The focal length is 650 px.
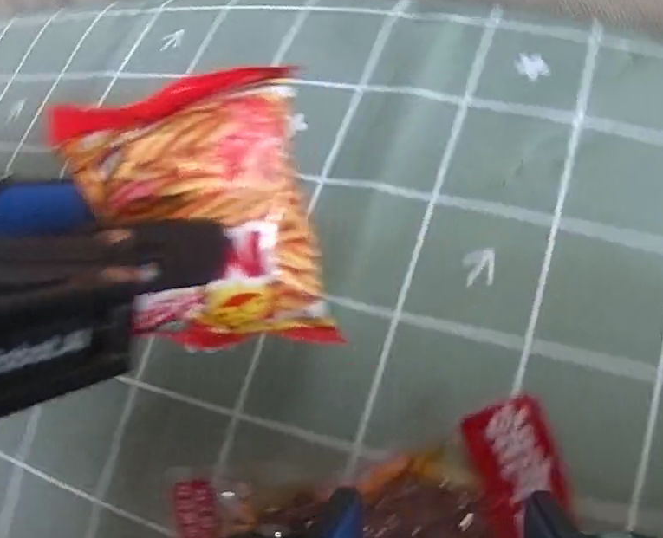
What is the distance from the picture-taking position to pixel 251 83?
0.191 metres

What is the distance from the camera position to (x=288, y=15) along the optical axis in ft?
1.030

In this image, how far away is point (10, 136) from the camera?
33.6 centimetres

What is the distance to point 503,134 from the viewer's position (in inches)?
9.87

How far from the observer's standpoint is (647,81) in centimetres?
24.7

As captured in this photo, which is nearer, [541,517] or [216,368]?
[541,517]

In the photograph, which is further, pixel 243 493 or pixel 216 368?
pixel 216 368

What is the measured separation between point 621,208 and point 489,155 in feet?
0.183

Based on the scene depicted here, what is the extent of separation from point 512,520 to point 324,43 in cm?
22.6

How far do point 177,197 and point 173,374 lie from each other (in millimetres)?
93

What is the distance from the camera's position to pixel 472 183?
24.4 centimetres

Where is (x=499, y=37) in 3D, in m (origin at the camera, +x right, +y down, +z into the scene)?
(0.072, -0.107, 0.274)

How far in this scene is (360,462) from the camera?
0.210 metres

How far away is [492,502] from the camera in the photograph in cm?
18.2

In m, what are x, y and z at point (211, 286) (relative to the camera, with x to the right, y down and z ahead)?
(-0.033, 0.004, 0.175)

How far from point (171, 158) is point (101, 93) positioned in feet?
0.595

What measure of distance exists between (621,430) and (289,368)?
0.117 m

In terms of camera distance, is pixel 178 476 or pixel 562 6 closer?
pixel 178 476

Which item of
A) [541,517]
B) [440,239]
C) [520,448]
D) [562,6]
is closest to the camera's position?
[541,517]

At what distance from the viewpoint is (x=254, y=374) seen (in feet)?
0.765

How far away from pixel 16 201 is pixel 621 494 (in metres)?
0.207

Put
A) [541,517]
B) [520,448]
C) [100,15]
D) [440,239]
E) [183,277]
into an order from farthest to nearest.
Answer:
[100,15]
[440,239]
[520,448]
[183,277]
[541,517]

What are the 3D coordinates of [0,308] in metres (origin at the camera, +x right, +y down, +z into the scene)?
(-0.055, 0.005, 0.098)
